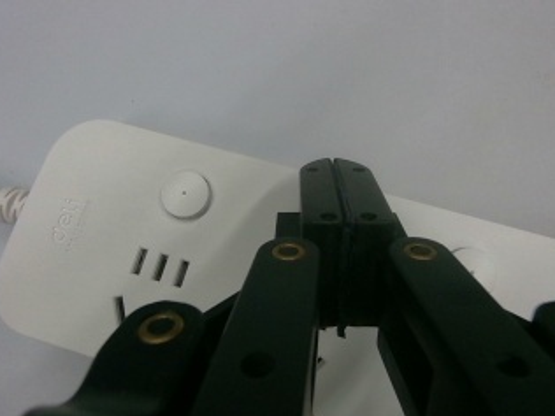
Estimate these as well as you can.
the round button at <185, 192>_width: 1.4 cm
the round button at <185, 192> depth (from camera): 11.2 cm
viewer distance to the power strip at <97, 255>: 11.0 cm
